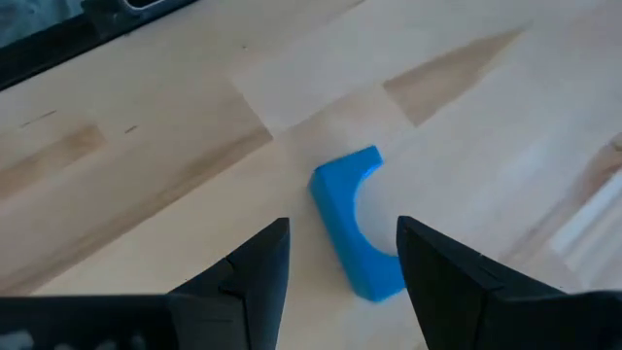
the surface at 383,291 camera depth (inches) ... 5.1
the surface at 22,34-to-surface at 489,16 depth gap (inches) ... 2.1
distance camera to the surface at 114,132 (inches) ... 6.3
more distant of the surface at 525,58 / the surface at 293,130 ... surface at 525,58
Euclidean the surface at 535,270–the surface at 22,34 (inches) ... 11.8
